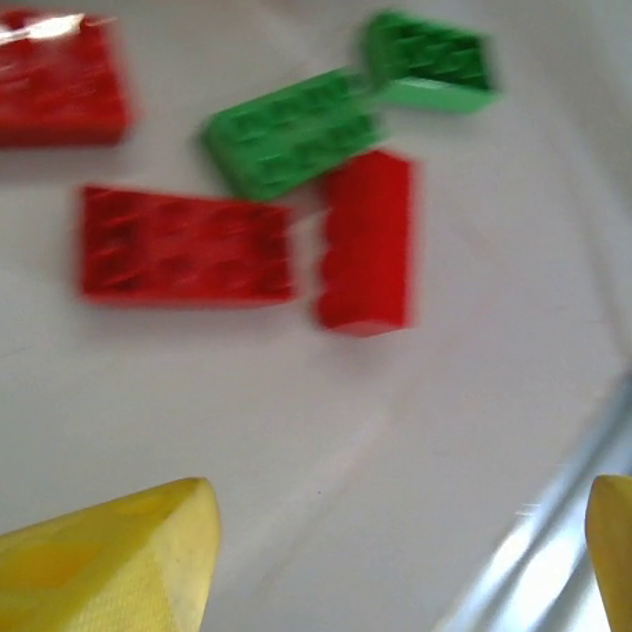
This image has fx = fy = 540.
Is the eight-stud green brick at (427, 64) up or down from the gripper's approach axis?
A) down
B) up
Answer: B) up
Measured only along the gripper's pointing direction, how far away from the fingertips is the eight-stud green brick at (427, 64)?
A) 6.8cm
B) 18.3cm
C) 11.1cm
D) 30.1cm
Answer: B) 18.3cm
